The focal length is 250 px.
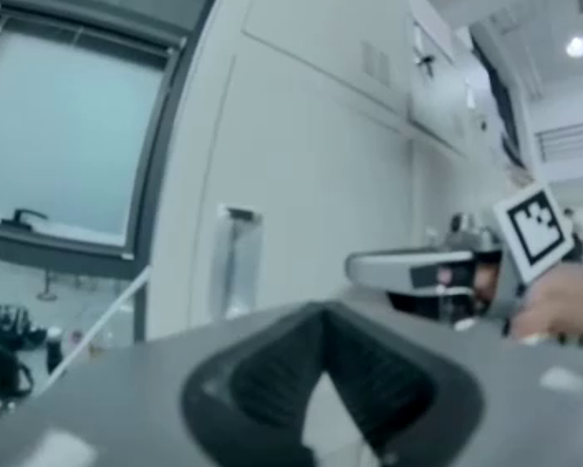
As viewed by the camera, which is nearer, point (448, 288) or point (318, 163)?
point (448, 288)

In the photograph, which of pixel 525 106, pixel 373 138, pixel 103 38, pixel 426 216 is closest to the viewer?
pixel 373 138

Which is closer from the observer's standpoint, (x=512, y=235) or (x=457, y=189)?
(x=512, y=235)

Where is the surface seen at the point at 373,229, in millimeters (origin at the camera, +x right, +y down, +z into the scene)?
(101, -3, 301)

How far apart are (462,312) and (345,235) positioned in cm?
14.2

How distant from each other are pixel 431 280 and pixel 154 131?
885mm

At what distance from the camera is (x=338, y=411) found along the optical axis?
0.285m

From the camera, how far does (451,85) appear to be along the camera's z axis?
439mm

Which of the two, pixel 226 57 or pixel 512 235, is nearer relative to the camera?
pixel 512 235

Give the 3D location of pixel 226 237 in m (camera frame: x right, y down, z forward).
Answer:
(-0.055, 0.004, 0.211)

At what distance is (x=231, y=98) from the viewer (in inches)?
8.03

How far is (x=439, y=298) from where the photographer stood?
0.210m

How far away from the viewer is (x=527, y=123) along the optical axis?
3.716m

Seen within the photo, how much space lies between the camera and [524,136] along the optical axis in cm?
371.6

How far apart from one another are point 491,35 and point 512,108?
204.2cm

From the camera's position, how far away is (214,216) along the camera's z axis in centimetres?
20.6

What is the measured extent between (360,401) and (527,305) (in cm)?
19.4

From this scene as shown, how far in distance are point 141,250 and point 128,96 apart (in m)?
0.549

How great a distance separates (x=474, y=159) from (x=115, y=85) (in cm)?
117.7

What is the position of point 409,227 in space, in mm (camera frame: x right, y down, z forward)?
(171, -4, 341)

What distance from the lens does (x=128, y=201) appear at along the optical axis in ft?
2.593

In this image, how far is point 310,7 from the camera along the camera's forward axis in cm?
23.9

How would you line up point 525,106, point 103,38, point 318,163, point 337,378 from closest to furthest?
point 337,378
point 318,163
point 103,38
point 525,106
